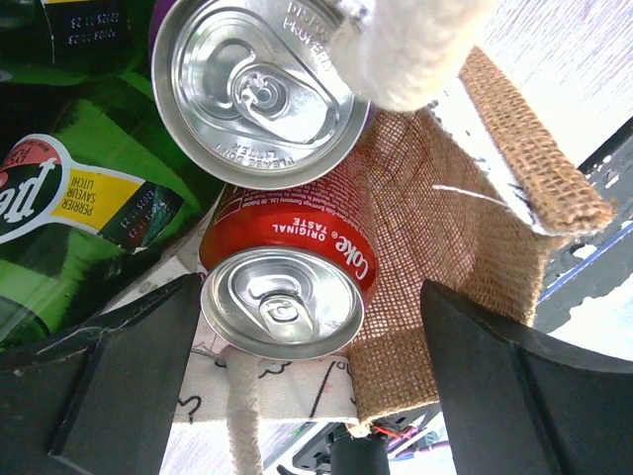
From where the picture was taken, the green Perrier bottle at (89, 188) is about ten centimetres away.
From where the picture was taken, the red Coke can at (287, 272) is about twelve centimetres away.
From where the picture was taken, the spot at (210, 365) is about thirteen centimetres away.
